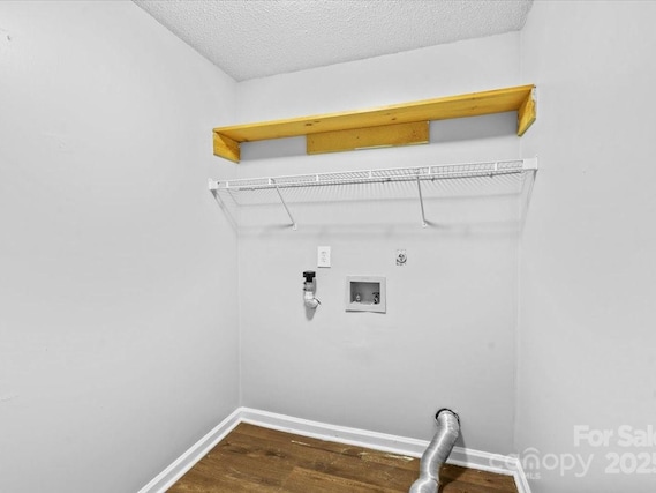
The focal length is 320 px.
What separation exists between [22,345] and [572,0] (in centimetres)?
215

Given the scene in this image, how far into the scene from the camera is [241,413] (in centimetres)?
224

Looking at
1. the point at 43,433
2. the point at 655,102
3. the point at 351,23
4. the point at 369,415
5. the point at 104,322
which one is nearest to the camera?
the point at 655,102

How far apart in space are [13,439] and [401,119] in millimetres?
2143

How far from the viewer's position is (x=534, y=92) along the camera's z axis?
4.82ft

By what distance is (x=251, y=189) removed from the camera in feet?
6.87

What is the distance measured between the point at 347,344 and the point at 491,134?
1.48 m

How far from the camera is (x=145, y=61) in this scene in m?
1.54

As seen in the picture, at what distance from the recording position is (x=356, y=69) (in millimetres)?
1970

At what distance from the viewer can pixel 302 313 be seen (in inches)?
83.4

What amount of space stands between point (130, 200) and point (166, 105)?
0.56 meters

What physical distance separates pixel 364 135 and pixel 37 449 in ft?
6.70

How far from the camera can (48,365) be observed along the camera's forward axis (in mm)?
1143

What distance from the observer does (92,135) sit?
130 centimetres

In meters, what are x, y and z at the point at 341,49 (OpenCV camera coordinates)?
(0.08, -1.14, 1.85)

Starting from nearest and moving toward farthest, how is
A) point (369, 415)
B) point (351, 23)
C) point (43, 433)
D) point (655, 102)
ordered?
point (655, 102) → point (43, 433) → point (351, 23) → point (369, 415)

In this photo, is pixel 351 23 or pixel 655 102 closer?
pixel 655 102

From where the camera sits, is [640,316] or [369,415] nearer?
[640,316]

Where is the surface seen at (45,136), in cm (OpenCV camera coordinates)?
(-102, -39, 114)

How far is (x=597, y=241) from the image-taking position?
2.88 feet

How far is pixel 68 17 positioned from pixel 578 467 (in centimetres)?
232

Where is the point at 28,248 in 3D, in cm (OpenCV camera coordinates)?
(-103, 1, 109)

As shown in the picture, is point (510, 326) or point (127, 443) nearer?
point (127, 443)
